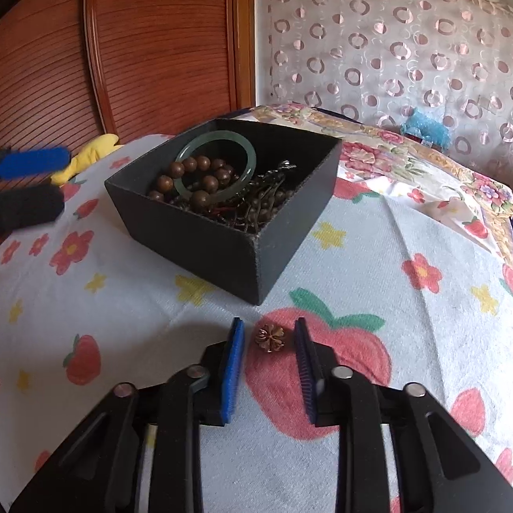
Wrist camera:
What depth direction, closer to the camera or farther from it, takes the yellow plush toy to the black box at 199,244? closer
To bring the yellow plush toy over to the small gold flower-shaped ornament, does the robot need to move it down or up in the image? down
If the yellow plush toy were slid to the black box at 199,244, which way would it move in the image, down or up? down
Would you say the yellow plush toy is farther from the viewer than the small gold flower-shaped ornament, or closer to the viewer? farther
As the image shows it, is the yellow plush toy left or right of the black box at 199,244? left
